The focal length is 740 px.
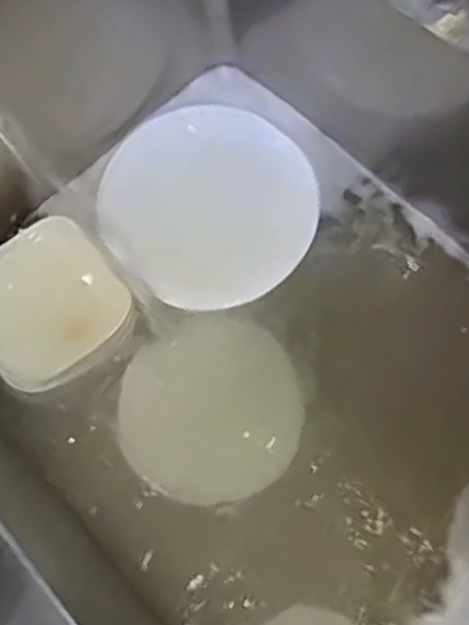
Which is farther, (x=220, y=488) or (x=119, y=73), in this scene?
(x=119, y=73)

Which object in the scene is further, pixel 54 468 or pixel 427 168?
pixel 427 168

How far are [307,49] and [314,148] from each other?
0.376 feet

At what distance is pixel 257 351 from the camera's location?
0.716 meters

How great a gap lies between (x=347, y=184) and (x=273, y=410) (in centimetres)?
25.4

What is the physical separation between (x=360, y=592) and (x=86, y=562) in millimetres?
236

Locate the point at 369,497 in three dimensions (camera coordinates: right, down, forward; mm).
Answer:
(121, 165, 672)

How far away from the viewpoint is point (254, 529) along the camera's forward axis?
67.7 centimetres

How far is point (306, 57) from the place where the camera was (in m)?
0.734

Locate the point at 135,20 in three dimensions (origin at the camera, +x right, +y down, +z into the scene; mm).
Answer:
(-107, -318, 794)

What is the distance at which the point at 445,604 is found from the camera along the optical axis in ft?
2.068

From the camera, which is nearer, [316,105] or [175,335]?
[175,335]

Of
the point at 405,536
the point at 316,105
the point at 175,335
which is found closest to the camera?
the point at 405,536

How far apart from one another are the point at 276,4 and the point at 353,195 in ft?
0.679

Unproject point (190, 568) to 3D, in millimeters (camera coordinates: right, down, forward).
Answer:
(-39, 224, 670)

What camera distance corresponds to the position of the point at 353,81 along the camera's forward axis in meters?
0.718

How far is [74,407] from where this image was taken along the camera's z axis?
718 mm

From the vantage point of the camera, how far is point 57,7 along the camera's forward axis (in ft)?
2.463

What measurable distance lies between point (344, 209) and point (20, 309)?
341 millimetres

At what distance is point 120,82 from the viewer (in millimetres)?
809

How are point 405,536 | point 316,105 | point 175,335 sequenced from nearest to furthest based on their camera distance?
point 405,536 < point 175,335 < point 316,105

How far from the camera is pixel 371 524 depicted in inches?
26.08

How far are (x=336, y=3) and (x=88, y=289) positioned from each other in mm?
352
